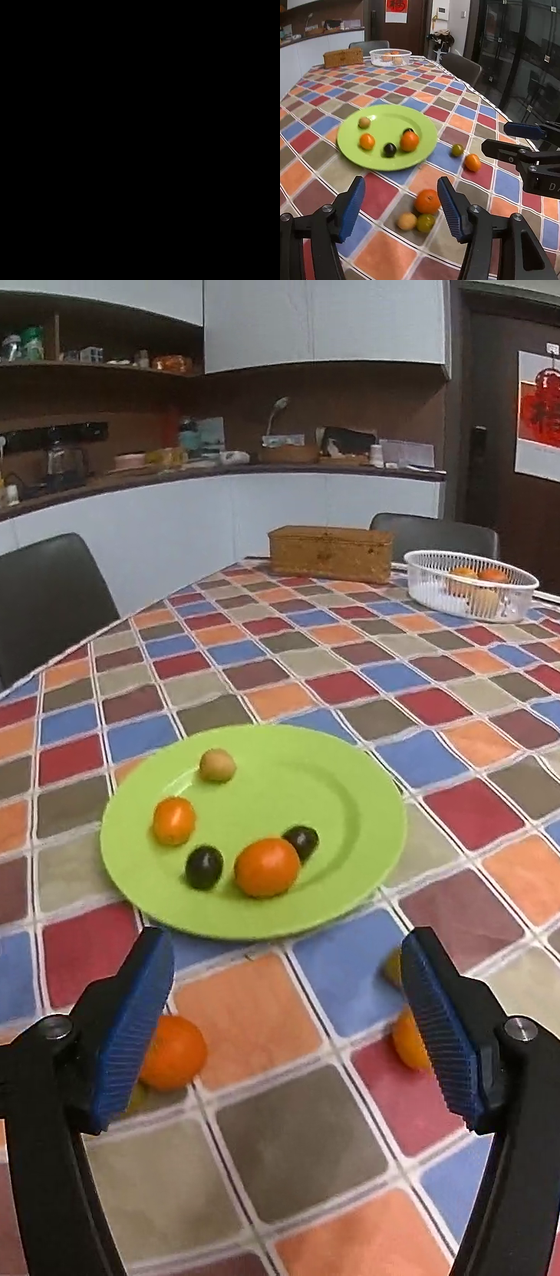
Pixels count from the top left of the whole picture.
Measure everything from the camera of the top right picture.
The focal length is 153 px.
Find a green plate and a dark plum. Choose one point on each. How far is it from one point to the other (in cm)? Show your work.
Green plate: at (393, 121), depth ≈ 39.0 cm
Dark plum: at (389, 149), depth ≈ 28.5 cm
Offset in the image plane ≈ 6.7 cm
Depth offset = 39.0 − 28.5 = 10.5 cm
Total distance = √(offset in the image plane² + depth offset²) = √(6.7² + 10.5²) = 12.5 cm
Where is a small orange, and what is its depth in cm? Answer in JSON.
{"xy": [472, 162], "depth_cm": 27.5}
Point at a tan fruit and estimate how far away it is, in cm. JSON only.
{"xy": [364, 122], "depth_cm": 34.9}
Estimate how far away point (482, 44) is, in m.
1.451
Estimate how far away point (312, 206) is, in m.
0.211
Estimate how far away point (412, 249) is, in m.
0.175
